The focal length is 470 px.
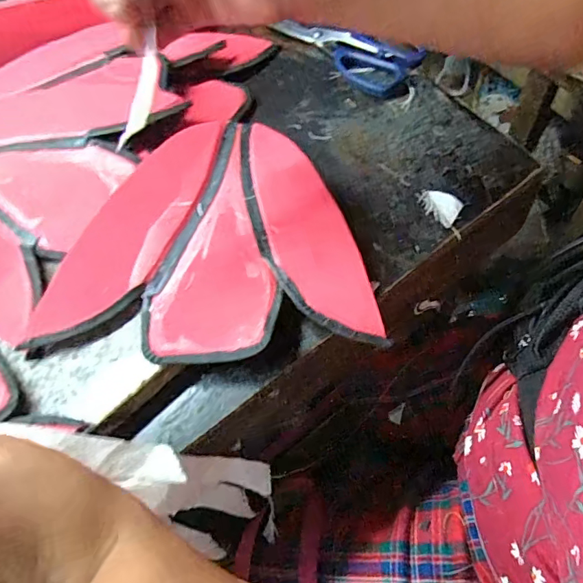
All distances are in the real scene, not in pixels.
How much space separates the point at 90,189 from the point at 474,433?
36.5 cm

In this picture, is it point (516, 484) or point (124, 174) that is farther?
point (124, 174)

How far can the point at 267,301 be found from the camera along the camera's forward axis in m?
0.336

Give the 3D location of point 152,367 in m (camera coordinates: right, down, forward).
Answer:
(-0.089, 0.053, 0.332)

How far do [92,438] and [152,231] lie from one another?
0.153 m

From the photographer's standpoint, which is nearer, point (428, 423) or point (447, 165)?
point (447, 165)

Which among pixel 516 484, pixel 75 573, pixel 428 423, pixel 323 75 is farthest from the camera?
pixel 428 423

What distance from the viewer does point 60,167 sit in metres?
0.414

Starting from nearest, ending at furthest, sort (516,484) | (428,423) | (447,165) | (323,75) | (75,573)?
(75,573) → (516,484) → (447,165) → (323,75) → (428,423)

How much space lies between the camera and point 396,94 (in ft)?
1.433

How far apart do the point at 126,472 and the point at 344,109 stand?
1.143ft

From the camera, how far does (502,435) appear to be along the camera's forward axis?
339mm

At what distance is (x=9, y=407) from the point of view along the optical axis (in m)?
0.334

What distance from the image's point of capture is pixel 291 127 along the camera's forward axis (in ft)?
1.469

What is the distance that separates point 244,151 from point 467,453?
31.5 cm

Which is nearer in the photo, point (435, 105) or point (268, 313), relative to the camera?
point (268, 313)

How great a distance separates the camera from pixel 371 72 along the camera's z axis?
459 millimetres

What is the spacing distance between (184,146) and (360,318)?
20.6 cm

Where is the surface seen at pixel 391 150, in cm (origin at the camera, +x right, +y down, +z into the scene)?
(9.0, -12.0, 40.9)

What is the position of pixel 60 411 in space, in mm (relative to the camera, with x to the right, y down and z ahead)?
(-146, 81, 333)

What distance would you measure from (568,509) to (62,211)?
1.340 ft

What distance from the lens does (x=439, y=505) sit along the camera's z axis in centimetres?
40.9

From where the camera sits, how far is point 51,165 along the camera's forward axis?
0.417 meters
